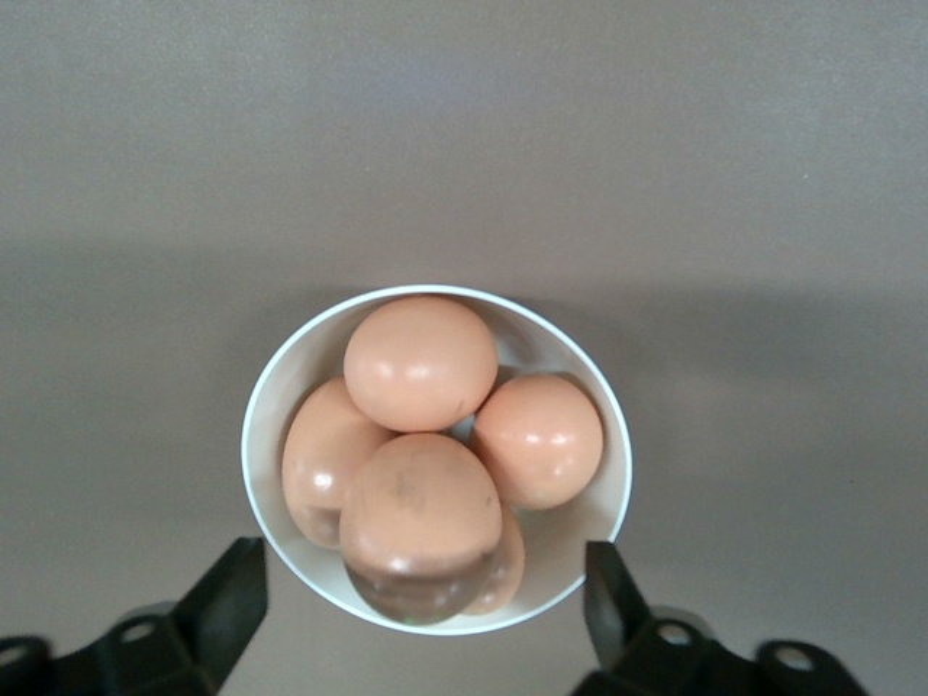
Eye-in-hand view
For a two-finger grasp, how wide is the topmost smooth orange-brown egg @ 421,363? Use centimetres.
4.3 centimetres
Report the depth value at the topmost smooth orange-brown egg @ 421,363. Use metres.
0.150 metres
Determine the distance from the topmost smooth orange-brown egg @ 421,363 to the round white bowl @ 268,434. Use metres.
0.057 metres
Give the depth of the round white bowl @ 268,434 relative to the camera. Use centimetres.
17.0 centimetres
